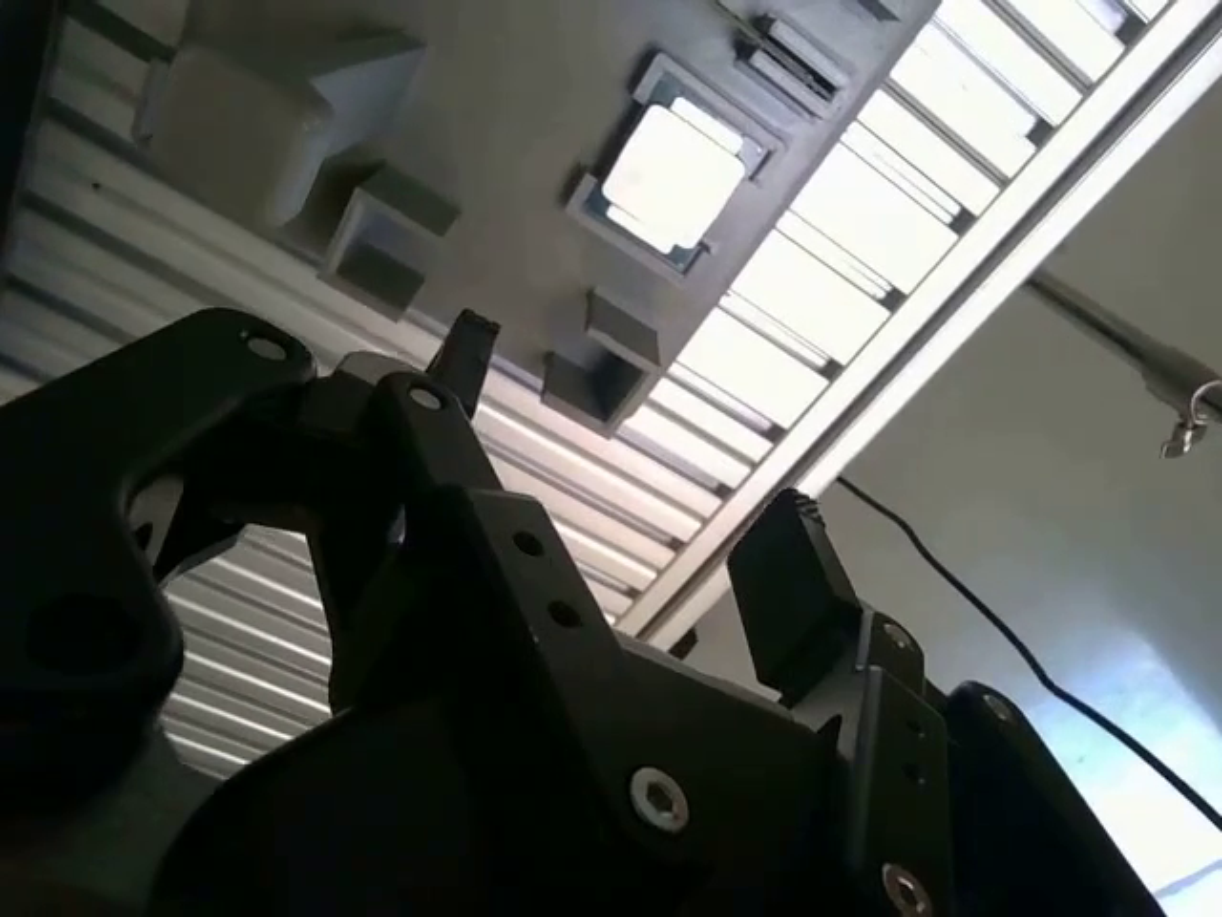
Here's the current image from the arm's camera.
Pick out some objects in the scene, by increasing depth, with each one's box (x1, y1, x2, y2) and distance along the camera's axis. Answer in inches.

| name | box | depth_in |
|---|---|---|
| gray square holder | [565, 52, 783, 285] | 10.3 |
| white square block | [603, 105, 747, 252] | 10.8 |
| gray plastic block | [542, 290, 663, 436] | 12.6 |

